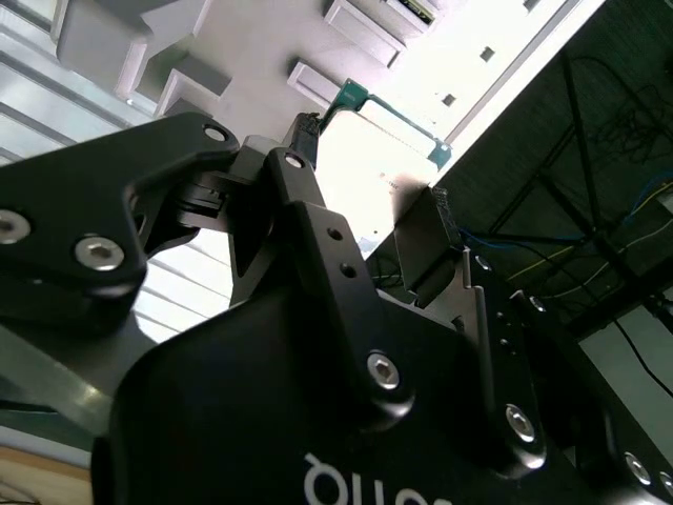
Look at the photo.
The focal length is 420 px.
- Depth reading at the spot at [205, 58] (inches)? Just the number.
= 11.4
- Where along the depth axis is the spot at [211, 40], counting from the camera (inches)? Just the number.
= 11.2
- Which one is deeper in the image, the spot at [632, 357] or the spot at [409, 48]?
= spot at [632, 357]
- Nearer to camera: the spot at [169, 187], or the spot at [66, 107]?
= spot at [169, 187]
